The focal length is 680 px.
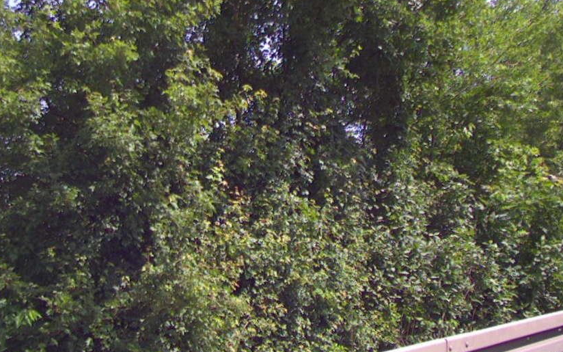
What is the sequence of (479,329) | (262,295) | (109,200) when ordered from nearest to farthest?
(109,200)
(262,295)
(479,329)

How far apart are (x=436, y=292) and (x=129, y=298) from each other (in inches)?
186

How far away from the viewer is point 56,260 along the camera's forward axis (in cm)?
500

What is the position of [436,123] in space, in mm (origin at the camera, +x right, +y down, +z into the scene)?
(2331, -765, 11415)

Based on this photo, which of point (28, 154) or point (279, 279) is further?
point (279, 279)

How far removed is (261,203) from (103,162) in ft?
6.62

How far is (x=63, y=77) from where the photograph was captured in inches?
207

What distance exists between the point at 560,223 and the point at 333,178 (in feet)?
15.1

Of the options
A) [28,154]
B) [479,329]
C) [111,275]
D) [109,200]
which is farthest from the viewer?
[479,329]

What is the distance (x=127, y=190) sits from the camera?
5.64m

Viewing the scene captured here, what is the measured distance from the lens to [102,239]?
5442 mm

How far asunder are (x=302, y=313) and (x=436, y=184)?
15.8 ft

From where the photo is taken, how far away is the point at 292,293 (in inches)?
275

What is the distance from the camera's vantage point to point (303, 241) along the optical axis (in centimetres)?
726

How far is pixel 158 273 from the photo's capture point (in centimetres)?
523

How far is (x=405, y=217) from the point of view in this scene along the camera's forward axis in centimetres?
896

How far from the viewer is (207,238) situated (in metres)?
6.11

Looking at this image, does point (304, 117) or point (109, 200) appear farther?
point (304, 117)

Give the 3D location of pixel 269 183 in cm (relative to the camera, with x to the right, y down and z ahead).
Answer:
(-13, 7, 702)

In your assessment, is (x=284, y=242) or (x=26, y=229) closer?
(x=26, y=229)

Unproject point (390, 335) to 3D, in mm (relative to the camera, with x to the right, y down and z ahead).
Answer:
(1239, 1811, 8377)

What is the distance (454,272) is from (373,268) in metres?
1.35

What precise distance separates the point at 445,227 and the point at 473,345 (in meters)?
1.73
